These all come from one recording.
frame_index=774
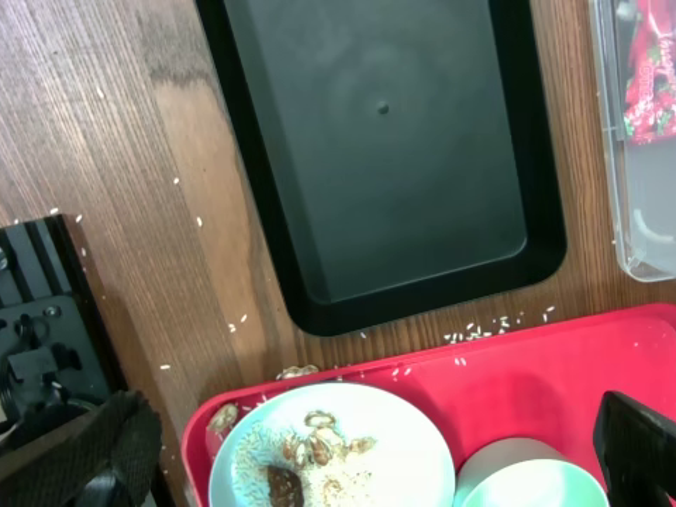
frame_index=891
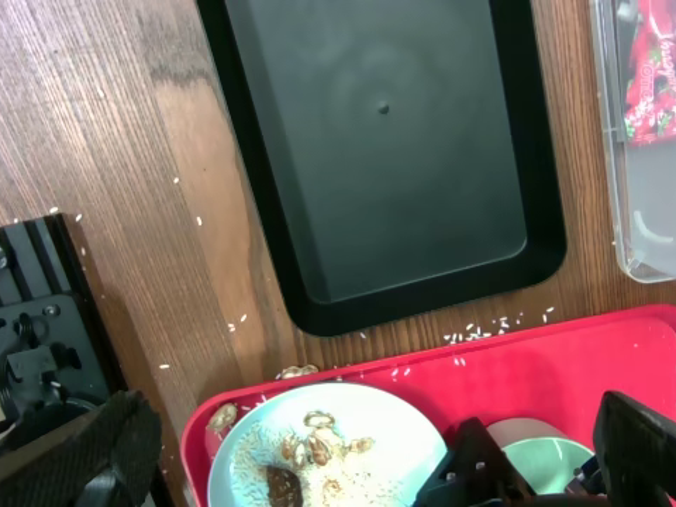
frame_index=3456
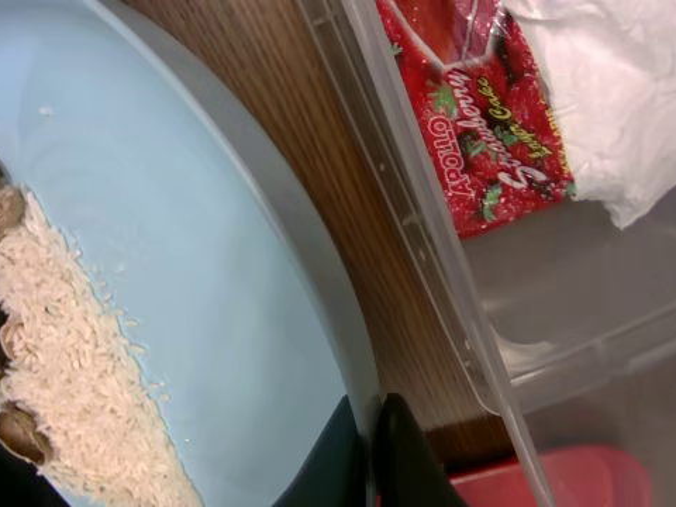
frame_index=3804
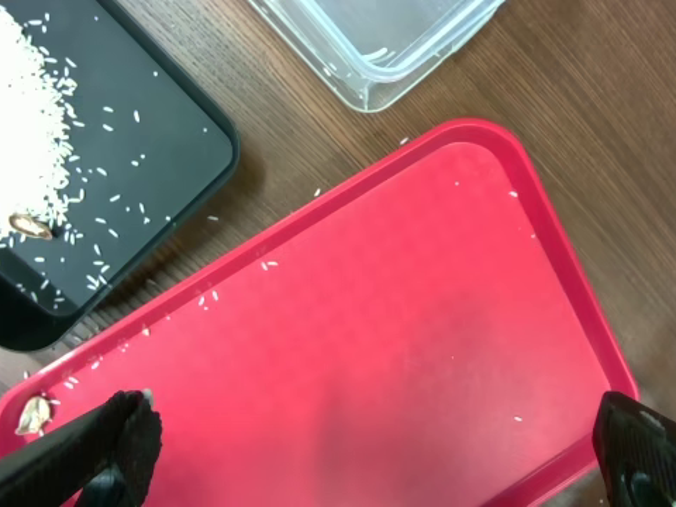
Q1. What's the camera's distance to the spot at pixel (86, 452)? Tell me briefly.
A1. 7.7 centimeters.

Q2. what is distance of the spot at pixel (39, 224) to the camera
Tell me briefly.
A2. Looks like 30.3 centimeters.

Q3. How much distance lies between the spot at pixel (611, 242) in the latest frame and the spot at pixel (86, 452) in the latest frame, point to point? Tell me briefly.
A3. About 37.0 centimeters, straight-line.

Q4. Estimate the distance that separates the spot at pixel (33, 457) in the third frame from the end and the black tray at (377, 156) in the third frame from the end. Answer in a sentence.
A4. It comes to 27.4 centimeters.

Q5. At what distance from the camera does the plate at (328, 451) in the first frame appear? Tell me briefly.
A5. Around 35.2 centimeters.

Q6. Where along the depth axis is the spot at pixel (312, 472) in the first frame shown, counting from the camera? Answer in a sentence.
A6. Its depth is about 35.3 centimeters.

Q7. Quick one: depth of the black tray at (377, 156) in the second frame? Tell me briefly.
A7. About 31.6 centimeters from the camera.

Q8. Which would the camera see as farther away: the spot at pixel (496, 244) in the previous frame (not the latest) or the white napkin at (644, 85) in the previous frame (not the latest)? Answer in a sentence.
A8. The spot at pixel (496, 244) in the previous frame (not the latest) is further away.

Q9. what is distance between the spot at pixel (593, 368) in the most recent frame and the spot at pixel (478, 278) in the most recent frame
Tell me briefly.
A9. About 12.9 centimeters, straight-line.

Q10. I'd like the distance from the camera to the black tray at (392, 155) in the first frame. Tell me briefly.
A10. 31.6 centimeters.

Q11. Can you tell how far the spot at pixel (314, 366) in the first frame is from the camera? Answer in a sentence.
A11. Its depth is about 34.8 centimeters.

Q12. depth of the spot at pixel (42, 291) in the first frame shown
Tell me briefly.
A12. 32.5 centimeters from the camera.

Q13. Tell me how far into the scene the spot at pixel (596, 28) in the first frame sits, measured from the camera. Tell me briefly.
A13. 29.7 centimeters.

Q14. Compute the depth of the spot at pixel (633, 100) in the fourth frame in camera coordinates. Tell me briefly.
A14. Close to 32.5 centimeters.

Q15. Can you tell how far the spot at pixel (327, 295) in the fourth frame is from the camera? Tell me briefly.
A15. Roughly 32.8 centimeters from the viewpoint.

